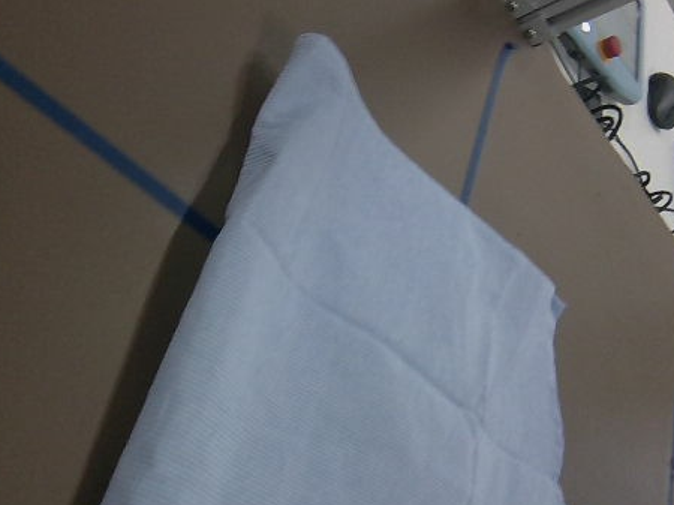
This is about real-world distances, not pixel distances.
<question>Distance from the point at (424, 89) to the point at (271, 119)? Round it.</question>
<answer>17 cm.</answer>
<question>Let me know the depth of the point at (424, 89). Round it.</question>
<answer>52 cm.</answer>
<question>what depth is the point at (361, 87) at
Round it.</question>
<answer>46 cm.</answer>
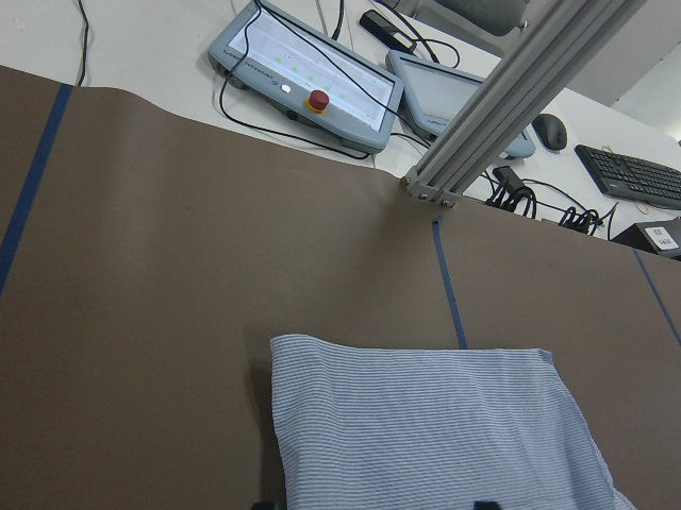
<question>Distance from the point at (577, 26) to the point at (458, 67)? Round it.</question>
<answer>73 cm.</answer>
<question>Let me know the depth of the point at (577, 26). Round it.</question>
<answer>43 cm.</answer>
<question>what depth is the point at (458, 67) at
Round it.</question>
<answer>111 cm.</answer>
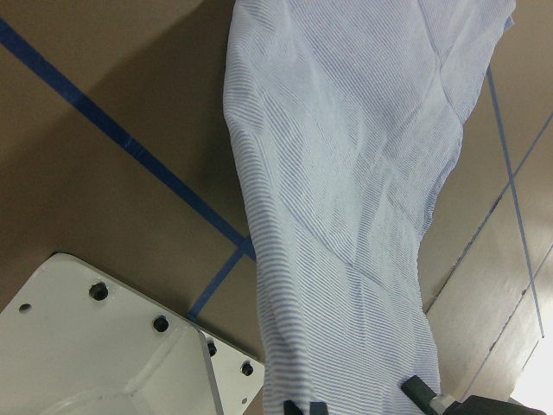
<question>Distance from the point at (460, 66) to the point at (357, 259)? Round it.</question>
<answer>27 cm.</answer>
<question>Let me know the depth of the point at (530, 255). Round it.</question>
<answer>88 cm.</answer>
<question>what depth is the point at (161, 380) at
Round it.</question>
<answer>31 cm.</answer>
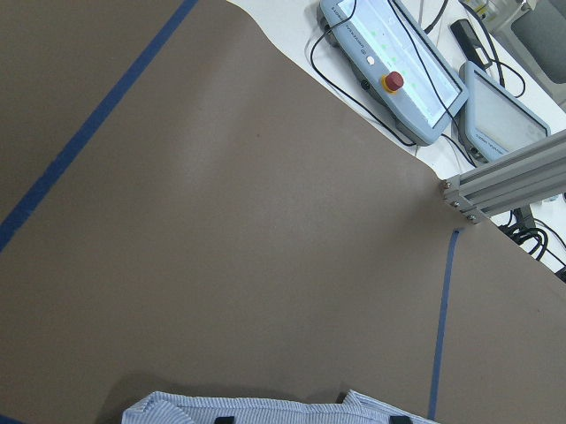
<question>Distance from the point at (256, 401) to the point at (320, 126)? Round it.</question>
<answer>28 cm.</answer>
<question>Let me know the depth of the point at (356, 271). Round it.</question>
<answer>41 cm.</answer>
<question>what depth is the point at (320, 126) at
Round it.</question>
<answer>45 cm.</answer>
